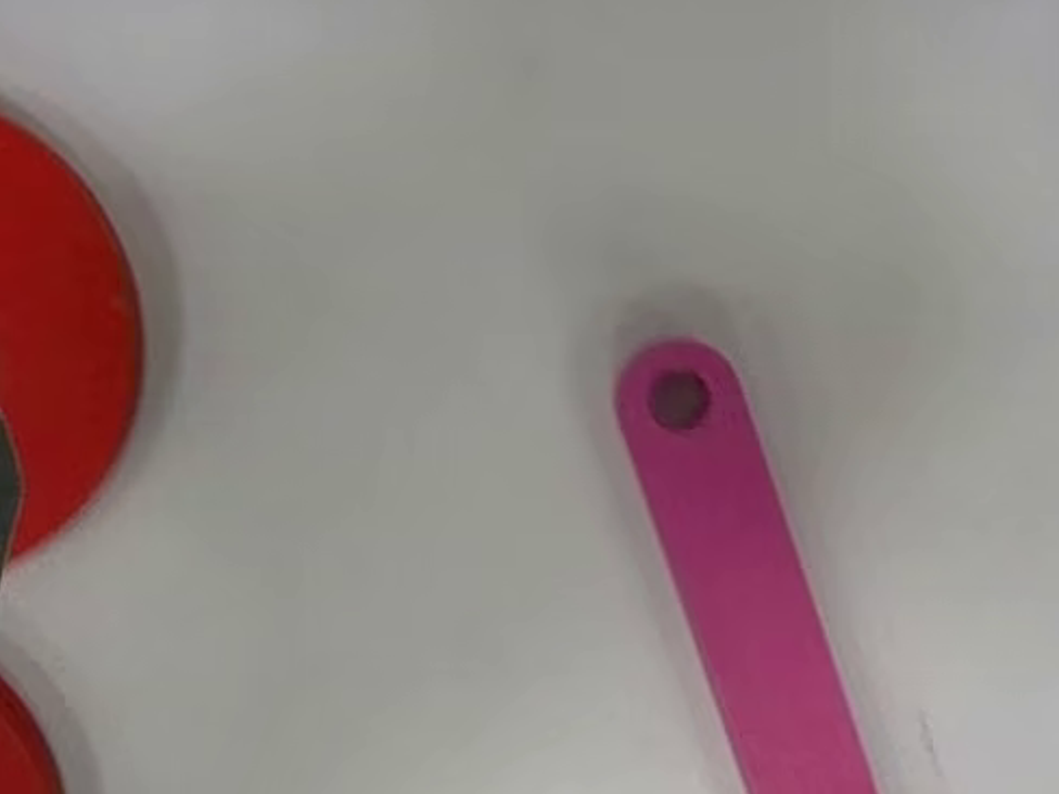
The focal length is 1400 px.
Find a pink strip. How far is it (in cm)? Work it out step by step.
Position in the image: (782, 723)
Edge pixels: (731, 750), (854, 708)
Size in the image = sqrt((854 - 731)^2 + (750 - 708)^2) = 130 px
Real size: about 1.9 cm
Distance = focal length * real size / size in the image = 1400 * 1.9 / 130 = 20.5 cm
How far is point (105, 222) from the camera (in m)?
0.195
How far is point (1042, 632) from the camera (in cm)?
21.1
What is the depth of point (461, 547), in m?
0.209
